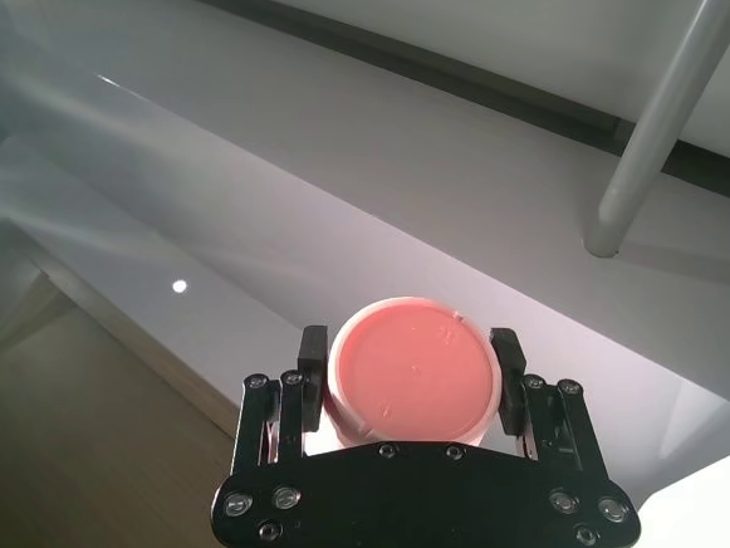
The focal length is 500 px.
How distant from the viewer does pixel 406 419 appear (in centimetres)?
14.1

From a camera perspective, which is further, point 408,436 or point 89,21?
point 89,21

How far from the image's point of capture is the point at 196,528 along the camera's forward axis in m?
1.091

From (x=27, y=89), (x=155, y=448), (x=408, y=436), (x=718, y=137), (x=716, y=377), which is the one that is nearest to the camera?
(x=408, y=436)

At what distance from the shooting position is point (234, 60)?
43.37 inches

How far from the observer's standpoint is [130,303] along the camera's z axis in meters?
1.388

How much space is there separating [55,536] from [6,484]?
20.1cm

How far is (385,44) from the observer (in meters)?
1.090

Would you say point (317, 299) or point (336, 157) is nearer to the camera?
point (336, 157)

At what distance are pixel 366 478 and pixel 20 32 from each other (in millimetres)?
1569

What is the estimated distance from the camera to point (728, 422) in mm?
557

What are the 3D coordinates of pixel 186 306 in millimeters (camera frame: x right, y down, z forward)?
(-488, 88, 1361)

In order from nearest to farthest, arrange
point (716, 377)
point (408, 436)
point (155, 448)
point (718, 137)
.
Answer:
point (408, 436), point (716, 377), point (718, 137), point (155, 448)

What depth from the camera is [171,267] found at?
1.459m

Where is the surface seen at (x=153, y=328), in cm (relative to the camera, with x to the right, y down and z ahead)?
(-56.3, 14.6, 132.4)

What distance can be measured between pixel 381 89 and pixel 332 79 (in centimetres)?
10.9

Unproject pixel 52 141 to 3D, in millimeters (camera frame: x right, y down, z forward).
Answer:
(-1036, -439, 1653)

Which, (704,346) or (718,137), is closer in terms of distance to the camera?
(704,346)

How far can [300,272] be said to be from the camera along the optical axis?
1.062 metres

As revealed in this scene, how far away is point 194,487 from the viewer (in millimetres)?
1146

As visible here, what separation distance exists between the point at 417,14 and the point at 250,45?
0.430 meters

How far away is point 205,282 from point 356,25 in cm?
78.7

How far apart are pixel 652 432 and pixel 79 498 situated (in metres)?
1.201
